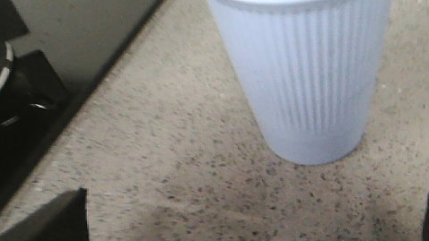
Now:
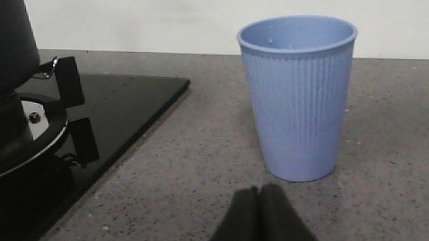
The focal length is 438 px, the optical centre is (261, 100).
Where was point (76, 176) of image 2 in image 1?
[11, 158]
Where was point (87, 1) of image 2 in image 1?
out of view
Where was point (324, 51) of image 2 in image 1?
[341, 1]
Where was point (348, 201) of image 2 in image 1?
[380, 203]
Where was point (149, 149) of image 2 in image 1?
[112, 102]
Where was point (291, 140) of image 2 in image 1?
[292, 124]
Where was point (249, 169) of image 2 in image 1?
[241, 141]
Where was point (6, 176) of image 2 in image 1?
out of view
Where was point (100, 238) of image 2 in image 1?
out of view
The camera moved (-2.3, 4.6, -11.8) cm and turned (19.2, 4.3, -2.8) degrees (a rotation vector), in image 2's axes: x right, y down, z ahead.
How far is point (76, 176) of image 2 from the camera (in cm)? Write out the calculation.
In image 1: (11, 158)
Lens distortion: small
Without the rotation = (11, 158) rotated by (-19.2, -4.3, 2.8) degrees = (-72, 312)
Disparity in x = -72 - 76 = -148 px
Pixels from centre = -72 - 261 = -333 px
Depth = (focal length * move right - pixels from centre * move ahead) / disparity = (438 * (-2.3) - (-333) * (-11.8)) / (-148) = (-1007.4 - 3929.4) / (-148) = -4936.8 / (-148) = 33.4 cm
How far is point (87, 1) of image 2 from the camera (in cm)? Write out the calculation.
In image 1: out of view, so can't triangulate
Estimated depth ≈ 60.1 cm
